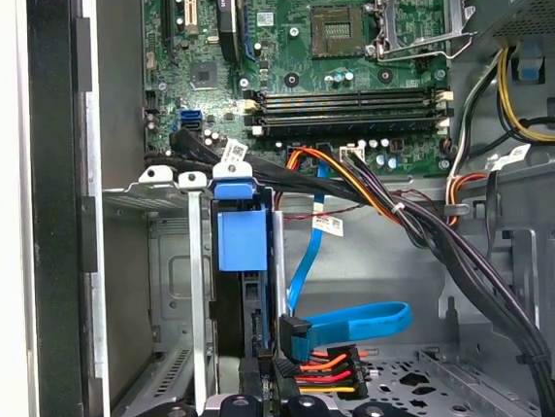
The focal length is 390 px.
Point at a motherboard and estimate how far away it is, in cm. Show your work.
Position in the image: (277, 72)
Endpoints: (146, 83), (448, 83)
Apparent size = 448 - 146 = 302 px
True size ~ 24.6 cm
Distance = focal length * true size / apparent size = 390 * 24.6 / 302 = 31.8 cm
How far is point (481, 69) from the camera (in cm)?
31.6
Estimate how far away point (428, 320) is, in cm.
32.4
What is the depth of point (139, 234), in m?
0.302
